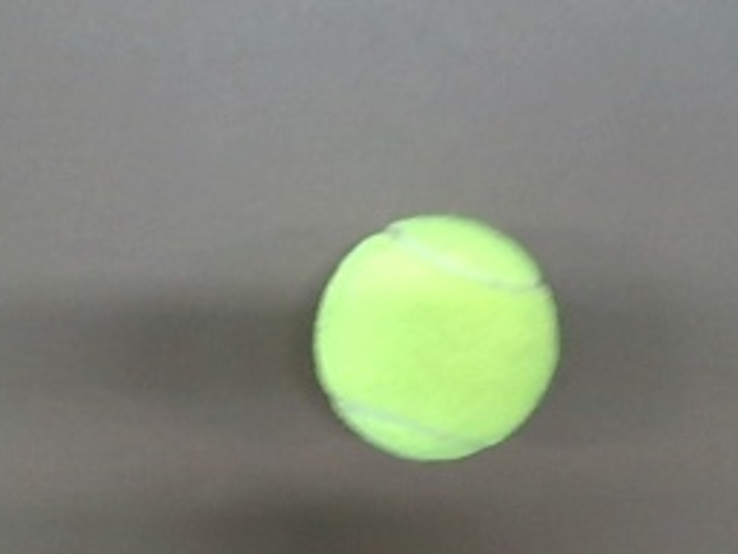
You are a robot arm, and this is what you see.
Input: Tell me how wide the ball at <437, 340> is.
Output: about 2.5 inches
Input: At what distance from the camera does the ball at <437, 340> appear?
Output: about 11.2 inches
